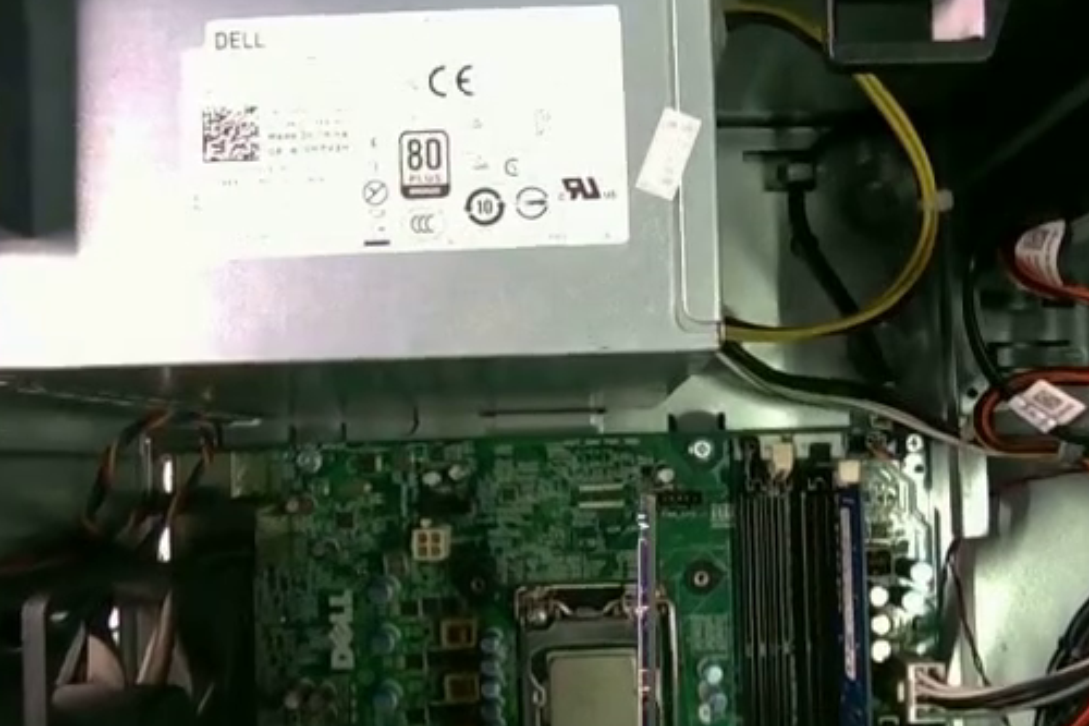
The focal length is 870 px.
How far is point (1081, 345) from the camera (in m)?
0.301
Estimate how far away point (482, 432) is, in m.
0.298
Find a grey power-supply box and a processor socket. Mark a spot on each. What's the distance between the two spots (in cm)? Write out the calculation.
Grey power-supply box: pixel (345, 160), depth ≈ 15.1 cm
Processor socket: pixel (586, 709), depth ≈ 28.5 cm
Offset across the image ≈ 14.2 cm
Depth offset = 28.5 − 15.1 = 13.4 cm
Distance = √(offset across the image² + depth offset²) = √(14.2² + 13.4²) = 19.5 cm
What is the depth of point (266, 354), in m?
0.151
